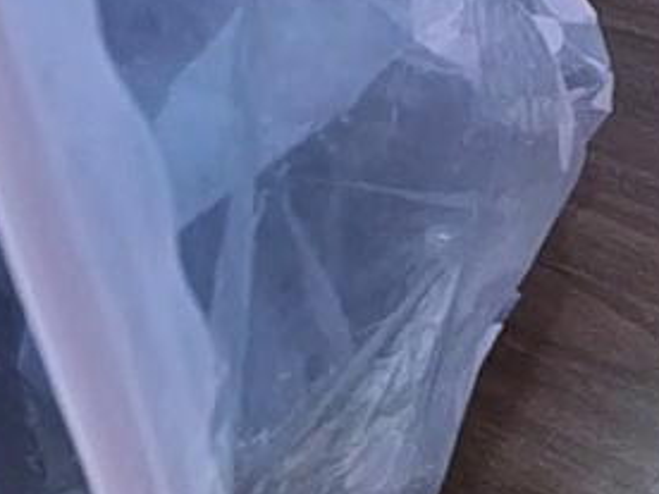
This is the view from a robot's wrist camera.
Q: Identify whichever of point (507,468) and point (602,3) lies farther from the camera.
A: point (602,3)
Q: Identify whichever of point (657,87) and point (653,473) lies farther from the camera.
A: point (657,87)
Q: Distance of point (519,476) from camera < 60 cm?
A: yes
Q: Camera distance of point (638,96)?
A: about 37.0 cm
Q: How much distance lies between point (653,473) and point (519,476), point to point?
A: about 5.6 cm
